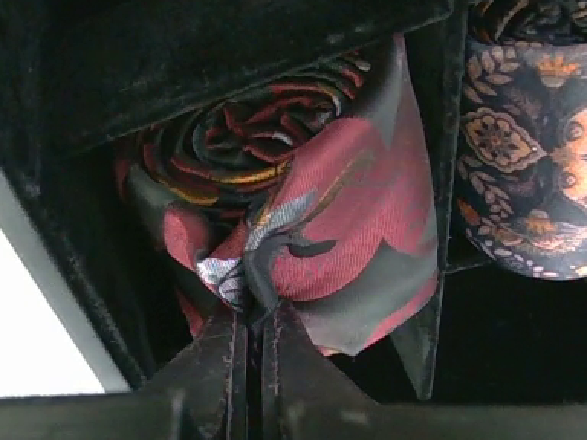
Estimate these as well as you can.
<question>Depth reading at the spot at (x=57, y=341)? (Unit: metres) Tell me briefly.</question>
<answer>About 0.227 m.</answer>
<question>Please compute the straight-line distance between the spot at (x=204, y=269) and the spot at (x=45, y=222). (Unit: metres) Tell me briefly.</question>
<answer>About 0.031 m, straight-line.</answer>
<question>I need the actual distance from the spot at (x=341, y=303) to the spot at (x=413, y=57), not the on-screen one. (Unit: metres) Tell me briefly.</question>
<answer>Somewhere around 0.056 m.</answer>
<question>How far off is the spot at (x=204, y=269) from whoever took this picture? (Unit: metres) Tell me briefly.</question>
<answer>Estimated at 0.117 m.</answer>
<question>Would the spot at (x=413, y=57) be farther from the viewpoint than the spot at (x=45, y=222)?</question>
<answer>Yes</answer>
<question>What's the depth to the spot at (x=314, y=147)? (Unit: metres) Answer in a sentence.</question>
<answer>I'd estimate 0.116 m.</answer>
